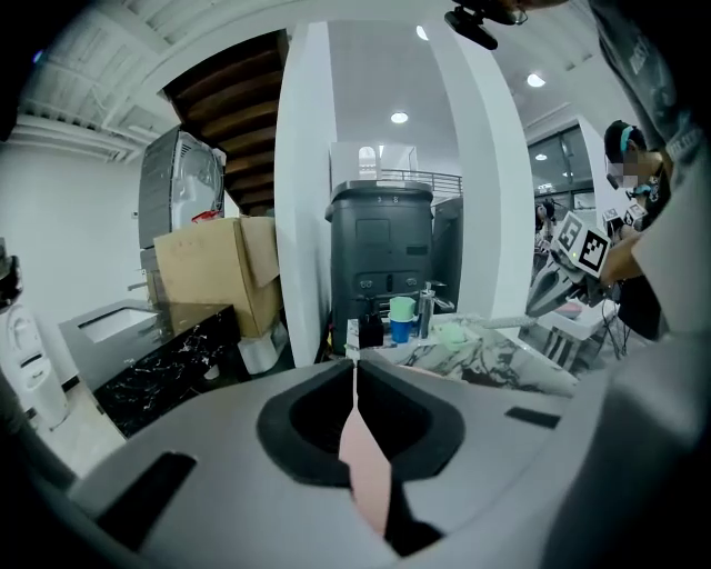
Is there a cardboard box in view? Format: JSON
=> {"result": true}
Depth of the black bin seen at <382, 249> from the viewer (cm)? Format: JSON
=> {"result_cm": 78.4}
